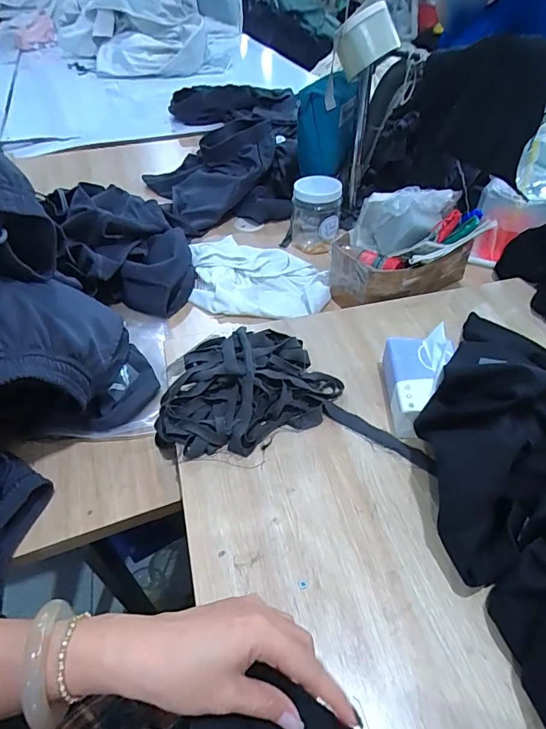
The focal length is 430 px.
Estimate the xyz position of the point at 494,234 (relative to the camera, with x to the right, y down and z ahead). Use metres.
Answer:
(0.411, -0.241, 0.803)

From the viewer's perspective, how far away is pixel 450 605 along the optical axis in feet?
1.280

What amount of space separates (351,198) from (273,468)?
0.705m

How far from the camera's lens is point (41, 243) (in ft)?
1.573

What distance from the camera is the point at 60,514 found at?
0.488 metres

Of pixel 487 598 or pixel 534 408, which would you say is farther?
pixel 534 408

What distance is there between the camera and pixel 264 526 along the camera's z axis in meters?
0.440

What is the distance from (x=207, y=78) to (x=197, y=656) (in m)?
2.119

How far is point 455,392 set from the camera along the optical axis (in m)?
0.453

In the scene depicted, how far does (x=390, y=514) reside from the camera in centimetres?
44.7

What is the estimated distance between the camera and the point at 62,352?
46.7 cm

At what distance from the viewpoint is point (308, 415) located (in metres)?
0.525

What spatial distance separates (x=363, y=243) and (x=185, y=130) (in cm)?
93.2

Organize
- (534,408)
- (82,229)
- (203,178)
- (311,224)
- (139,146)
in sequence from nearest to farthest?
(534,408), (82,229), (311,224), (203,178), (139,146)

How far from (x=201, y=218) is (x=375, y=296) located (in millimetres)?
446

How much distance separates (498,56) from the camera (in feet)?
2.061

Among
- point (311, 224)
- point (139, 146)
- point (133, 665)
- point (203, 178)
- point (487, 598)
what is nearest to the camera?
point (133, 665)

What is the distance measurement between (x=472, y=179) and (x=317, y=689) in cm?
99.1

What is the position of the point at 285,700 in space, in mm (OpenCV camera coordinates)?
(9, 224, 288)

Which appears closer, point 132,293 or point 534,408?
point 534,408

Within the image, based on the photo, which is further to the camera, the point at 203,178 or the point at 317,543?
the point at 203,178

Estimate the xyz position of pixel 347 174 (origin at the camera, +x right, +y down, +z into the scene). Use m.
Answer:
(0.156, -0.401, 0.911)

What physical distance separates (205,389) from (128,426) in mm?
120
